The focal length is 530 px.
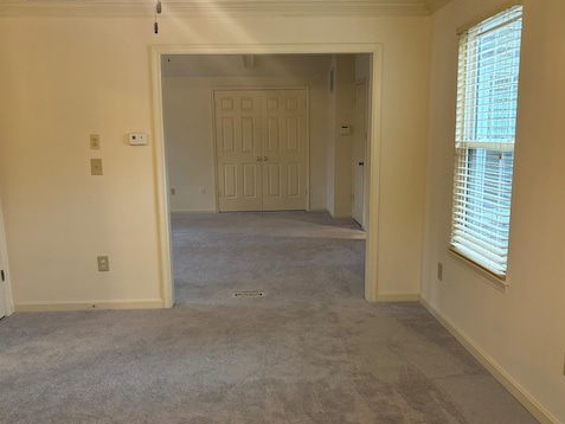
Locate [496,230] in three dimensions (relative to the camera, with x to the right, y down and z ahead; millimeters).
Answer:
(1210, 105, 2985)

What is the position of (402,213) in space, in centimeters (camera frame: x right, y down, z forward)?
(97, 2, 429)

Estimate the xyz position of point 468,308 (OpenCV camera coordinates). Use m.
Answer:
(1.20, 0.62, 3.38)

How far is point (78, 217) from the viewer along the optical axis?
13.5 feet

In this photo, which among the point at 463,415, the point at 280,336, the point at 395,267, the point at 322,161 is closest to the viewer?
the point at 463,415

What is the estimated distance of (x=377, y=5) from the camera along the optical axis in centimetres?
399

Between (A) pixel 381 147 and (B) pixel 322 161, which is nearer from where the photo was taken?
(A) pixel 381 147

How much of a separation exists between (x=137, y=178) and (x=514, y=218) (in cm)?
272

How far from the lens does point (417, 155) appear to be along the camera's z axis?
166 inches

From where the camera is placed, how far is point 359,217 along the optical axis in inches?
302

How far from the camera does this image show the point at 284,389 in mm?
2863

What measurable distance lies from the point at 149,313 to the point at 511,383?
8.67ft

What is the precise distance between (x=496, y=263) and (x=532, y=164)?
2.17ft

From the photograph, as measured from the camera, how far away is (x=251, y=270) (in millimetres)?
5313

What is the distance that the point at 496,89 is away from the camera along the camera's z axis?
301 centimetres

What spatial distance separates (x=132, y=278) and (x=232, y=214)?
445 centimetres

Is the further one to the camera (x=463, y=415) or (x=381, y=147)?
(x=381, y=147)

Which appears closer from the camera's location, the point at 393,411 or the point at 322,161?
the point at 393,411

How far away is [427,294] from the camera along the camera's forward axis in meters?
4.19

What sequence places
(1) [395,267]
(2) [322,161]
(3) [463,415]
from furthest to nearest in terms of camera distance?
(2) [322,161]
(1) [395,267]
(3) [463,415]

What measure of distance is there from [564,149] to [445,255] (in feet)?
5.12

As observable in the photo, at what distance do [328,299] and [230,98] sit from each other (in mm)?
5194

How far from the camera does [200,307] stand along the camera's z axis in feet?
13.9
